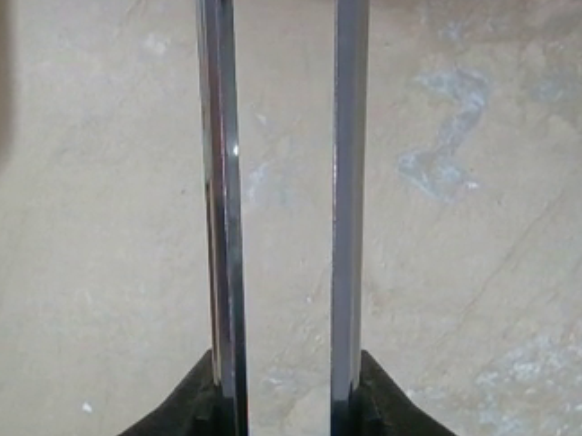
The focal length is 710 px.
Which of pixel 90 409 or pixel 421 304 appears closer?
pixel 421 304

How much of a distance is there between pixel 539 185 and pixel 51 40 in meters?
0.235

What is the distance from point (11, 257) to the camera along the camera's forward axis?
37.2cm

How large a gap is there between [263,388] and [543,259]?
0.504ft

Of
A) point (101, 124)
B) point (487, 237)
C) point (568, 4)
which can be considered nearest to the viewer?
point (568, 4)

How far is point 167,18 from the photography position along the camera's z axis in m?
0.328

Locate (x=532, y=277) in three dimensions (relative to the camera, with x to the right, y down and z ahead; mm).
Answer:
(112, 28, 325)

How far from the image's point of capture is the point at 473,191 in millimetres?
321

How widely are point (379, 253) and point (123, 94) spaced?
0.143 meters

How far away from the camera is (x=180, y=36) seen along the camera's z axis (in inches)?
12.96

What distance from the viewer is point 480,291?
0.331m

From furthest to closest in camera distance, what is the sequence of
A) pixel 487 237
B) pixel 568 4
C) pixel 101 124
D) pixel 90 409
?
1. pixel 90 409
2. pixel 101 124
3. pixel 487 237
4. pixel 568 4

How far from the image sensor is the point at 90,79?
34.2 cm

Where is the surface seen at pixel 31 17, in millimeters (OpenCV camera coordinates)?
(-122, -94, 340)

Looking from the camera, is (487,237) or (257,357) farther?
(257,357)

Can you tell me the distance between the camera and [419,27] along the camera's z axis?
31.0 centimetres

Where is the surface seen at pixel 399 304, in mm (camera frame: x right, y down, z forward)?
(53, 42, 340)

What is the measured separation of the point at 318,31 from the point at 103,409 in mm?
231

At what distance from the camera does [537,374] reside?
335 millimetres

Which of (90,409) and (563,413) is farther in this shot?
(90,409)

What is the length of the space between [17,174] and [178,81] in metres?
0.099

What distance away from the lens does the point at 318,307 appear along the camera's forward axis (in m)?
0.348

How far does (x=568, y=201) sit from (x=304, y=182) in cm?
11.9
